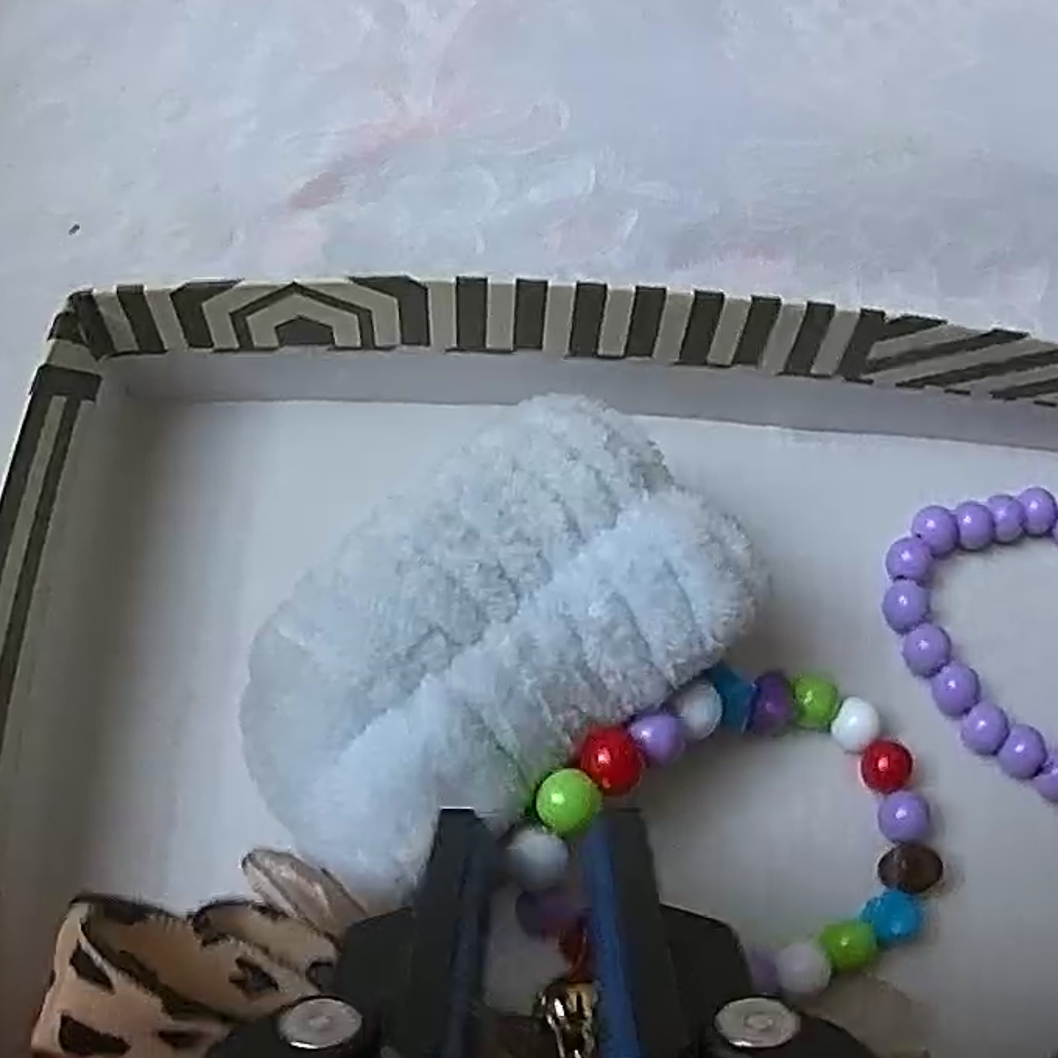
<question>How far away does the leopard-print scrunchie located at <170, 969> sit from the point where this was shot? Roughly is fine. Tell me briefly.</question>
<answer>It's about 10 cm away.</answer>
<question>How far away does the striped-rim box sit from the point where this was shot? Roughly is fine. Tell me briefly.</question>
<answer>It's about 16 cm away.</answer>
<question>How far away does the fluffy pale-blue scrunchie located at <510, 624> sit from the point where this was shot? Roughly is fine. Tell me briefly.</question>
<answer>It's about 13 cm away.</answer>
